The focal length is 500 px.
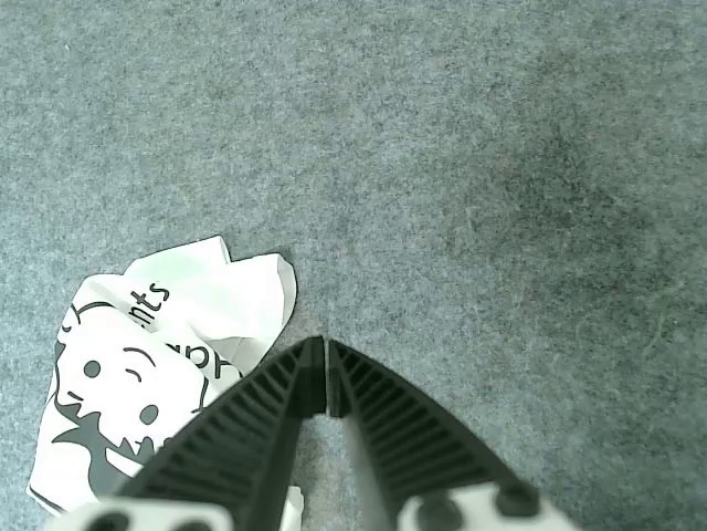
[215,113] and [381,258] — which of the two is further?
[215,113]

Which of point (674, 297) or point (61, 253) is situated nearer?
point (674, 297)

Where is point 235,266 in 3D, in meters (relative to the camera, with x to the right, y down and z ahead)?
(-0.070, 0.000, 0.303)

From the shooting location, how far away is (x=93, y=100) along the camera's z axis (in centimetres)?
35.4

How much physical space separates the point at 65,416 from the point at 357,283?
177 millimetres

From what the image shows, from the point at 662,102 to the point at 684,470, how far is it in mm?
197

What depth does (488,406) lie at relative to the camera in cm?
27.9

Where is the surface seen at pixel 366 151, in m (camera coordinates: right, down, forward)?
(0.009, -0.071, 0.309)

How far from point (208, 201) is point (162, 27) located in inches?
5.17

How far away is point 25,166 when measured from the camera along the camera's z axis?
14.16 inches

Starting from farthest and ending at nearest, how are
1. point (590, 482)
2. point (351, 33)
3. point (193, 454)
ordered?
point (351, 33) > point (590, 482) > point (193, 454)

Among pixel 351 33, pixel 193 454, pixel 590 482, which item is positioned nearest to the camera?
pixel 193 454

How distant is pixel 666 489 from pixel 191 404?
9.88 inches

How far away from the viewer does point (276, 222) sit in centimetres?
31.6

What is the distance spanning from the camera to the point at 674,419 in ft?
0.85

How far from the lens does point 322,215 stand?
310 mm

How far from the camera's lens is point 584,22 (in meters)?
0.29

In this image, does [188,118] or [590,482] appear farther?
[188,118]

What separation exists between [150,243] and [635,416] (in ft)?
1.00

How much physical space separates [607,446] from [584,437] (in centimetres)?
1.1

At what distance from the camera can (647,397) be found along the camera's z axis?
26.3cm

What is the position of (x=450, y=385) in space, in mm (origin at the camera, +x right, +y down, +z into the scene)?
(56, 68, 284)

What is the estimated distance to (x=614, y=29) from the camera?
0.29 m
